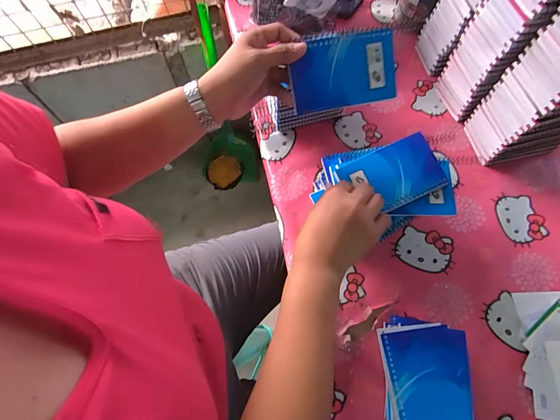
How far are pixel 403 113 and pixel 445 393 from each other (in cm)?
45.6

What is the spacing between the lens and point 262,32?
361 mm

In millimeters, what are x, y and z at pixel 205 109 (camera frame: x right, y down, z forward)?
(-84, -113, 353)

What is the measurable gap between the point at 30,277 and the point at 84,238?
53 millimetres

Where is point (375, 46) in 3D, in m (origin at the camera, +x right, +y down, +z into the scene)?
(0.114, -0.196, 0.374)

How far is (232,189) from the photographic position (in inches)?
51.78

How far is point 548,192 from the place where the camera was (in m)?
0.52

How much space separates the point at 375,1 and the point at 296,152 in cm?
42.9

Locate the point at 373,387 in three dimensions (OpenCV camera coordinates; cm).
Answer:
(12.6, 24.1, 42.3)

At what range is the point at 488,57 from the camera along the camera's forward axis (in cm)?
47.3

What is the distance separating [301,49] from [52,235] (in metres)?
0.30

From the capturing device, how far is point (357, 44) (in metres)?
0.37

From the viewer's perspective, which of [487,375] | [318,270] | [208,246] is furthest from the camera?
[208,246]

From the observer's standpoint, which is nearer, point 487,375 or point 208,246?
point 487,375

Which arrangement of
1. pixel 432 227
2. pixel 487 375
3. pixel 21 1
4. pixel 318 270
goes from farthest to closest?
pixel 21 1 → pixel 432 227 → pixel 487 375 → pixel 318 270

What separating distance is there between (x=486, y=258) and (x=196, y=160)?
1.16 m

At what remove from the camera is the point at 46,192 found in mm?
230

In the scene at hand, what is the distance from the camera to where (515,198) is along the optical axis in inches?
20.47

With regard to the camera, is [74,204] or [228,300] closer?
[74,204]

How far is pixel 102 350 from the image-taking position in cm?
19.4

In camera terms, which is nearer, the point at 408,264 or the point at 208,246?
the point at 408,264

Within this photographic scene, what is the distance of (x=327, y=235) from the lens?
33.6 cm

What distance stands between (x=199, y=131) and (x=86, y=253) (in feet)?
0.62
